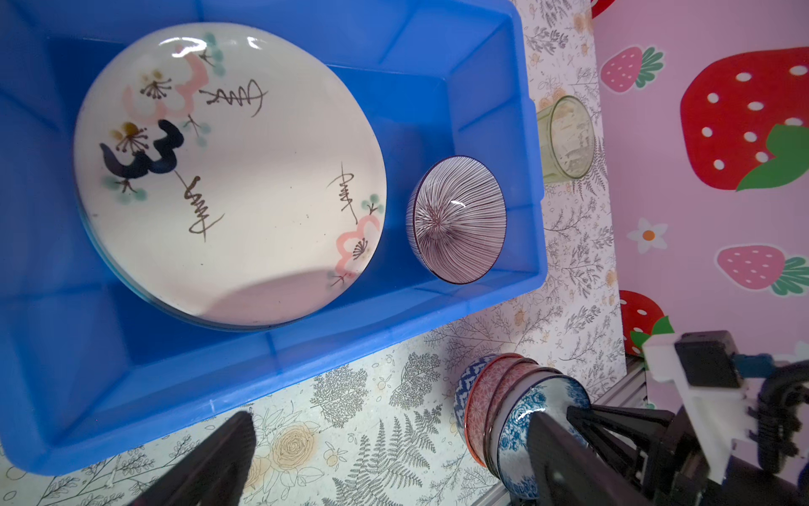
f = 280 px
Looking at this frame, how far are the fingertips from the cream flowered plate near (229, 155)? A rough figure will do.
21 centimeters

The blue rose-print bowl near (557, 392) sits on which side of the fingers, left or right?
Right

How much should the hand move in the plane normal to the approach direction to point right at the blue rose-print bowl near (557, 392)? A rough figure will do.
Right 18 centimeters, then down 16 centimeters

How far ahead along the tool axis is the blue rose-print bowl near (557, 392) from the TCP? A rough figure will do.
15 centimeters

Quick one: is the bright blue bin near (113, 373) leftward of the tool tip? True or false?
True

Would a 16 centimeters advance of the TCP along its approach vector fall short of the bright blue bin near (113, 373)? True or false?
False

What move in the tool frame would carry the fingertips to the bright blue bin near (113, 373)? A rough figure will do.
Left 18 centimeters, then down 5 centimeters, then forward 8 centimeters

